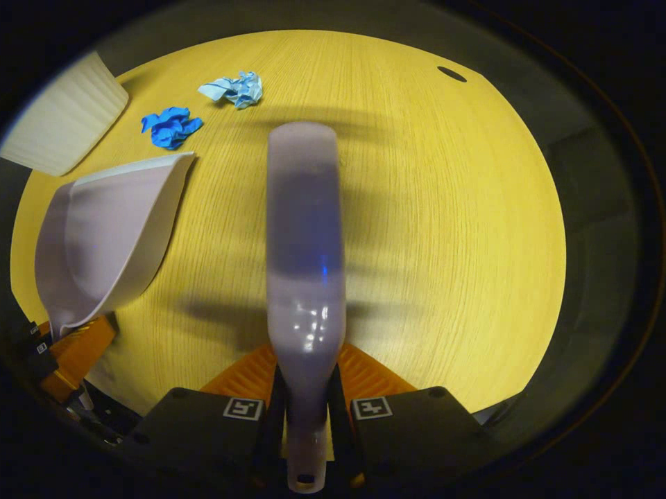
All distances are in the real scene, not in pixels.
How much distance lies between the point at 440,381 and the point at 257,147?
258 millimetres

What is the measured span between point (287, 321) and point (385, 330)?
0.256ft

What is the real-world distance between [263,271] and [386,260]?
0.262 feet

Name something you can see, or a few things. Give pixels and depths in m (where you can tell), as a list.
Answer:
- lilac broom (304,235): 0.095 m
- yellow desktop (446,208): 0.154 m
- dustpan (106,235)
- dark blue ball (170,127): 0.116 m

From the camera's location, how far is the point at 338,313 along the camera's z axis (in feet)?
0.316

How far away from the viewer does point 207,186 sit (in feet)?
0.455

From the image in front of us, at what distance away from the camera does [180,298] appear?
0.126m

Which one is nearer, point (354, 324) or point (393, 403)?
point (393, 403)

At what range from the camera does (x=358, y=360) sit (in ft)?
0.362

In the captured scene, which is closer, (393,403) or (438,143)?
(393,403)

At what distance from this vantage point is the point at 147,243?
101 mm

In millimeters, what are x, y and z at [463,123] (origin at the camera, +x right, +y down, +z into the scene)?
(150, -154, 173)

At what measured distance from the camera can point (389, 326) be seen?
138 mm

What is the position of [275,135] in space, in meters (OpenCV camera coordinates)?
(-0.029, -0.071, 0.103)

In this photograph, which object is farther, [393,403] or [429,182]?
[429,182]

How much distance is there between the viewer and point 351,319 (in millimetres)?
137

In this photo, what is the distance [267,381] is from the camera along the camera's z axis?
0.085 meters

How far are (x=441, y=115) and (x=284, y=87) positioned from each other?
0.161 meters
